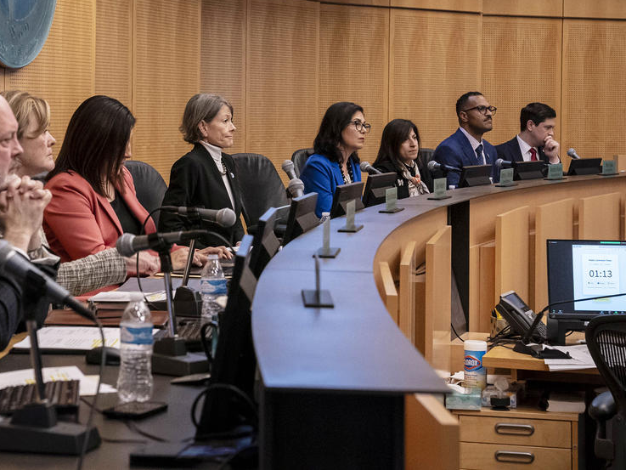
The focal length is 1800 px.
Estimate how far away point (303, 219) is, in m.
5.299
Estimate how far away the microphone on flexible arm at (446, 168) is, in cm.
1169.5
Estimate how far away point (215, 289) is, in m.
5.270
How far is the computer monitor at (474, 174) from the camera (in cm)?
1060.2
